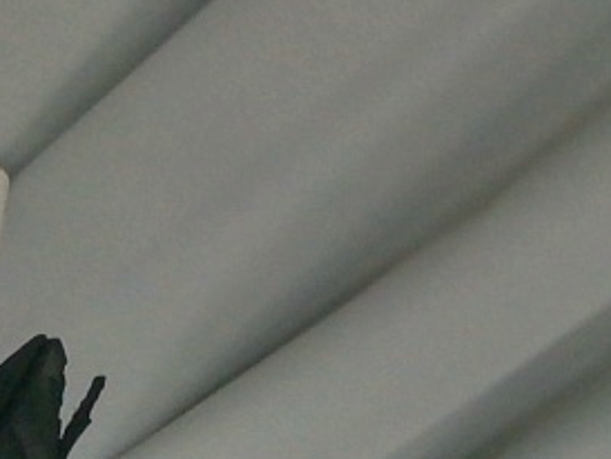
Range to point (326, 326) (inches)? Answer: 17.1 inches.
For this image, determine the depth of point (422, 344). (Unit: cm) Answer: 43.2 centimeters.
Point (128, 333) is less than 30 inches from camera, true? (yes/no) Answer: Yes.
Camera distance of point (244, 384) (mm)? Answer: 456 millimeters.
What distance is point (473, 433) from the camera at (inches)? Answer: 20.8 inches.
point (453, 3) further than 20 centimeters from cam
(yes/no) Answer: Yes.
